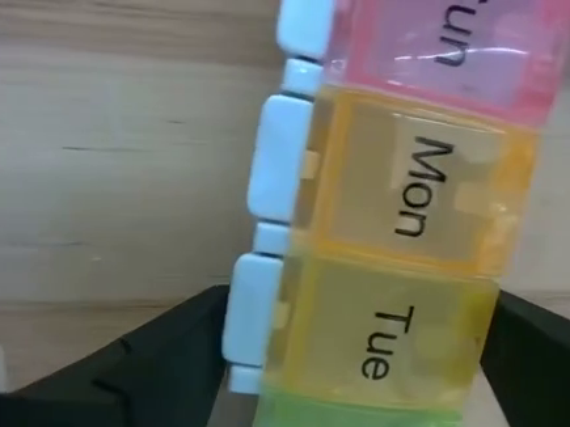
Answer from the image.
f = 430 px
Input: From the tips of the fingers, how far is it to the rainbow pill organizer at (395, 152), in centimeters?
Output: About 4.4 centimeters straight-line.
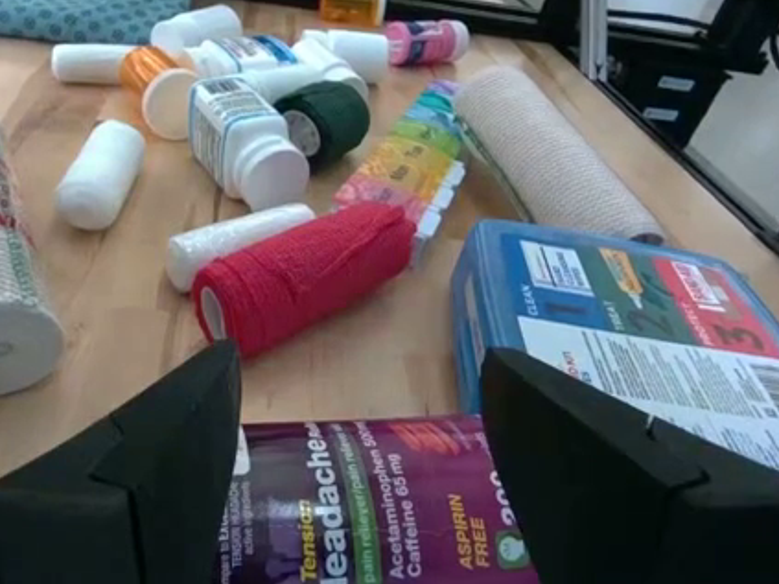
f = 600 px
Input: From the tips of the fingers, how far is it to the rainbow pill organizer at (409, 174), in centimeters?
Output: About 25.5 centimeters straight-line.
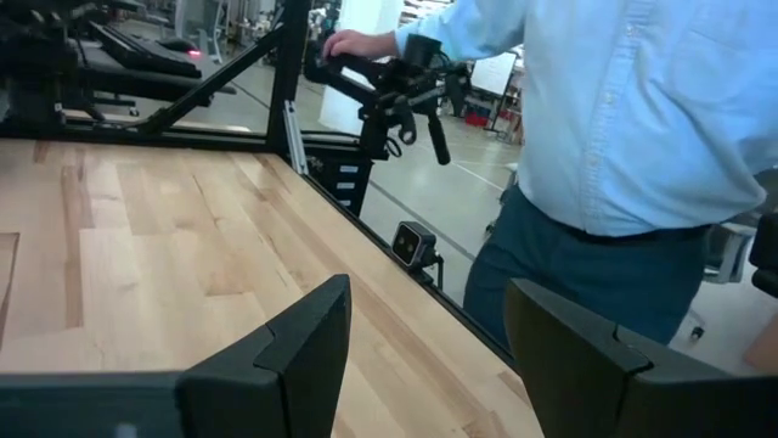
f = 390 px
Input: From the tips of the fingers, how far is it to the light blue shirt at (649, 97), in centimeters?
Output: About 44.3 centimeters straight-line.
